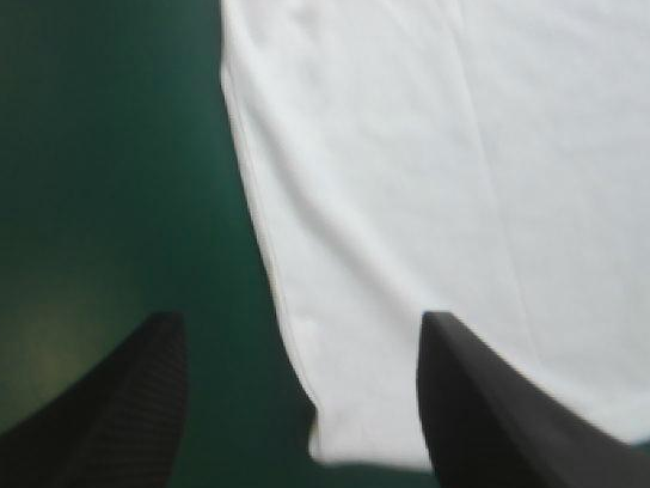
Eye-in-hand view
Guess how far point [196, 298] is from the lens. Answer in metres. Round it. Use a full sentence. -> Point [196, 298] is at a depth of 0.31 m.
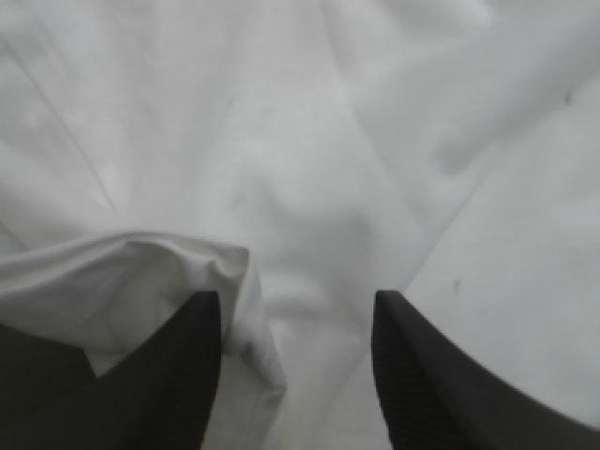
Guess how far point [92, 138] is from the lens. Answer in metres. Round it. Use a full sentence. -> Point [92, 138] is at a depth of 0.16 m.
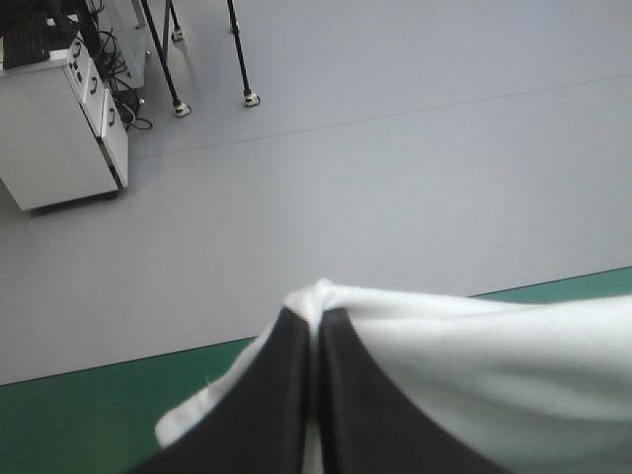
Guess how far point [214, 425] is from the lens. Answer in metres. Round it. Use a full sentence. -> Point [214, 425] is at a depth of 0.07 m.
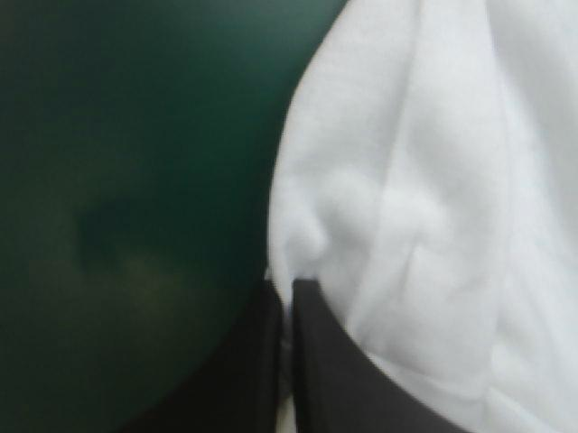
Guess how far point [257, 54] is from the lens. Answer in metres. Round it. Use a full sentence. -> Point [257, 54] is at a depth of 0.11 m.
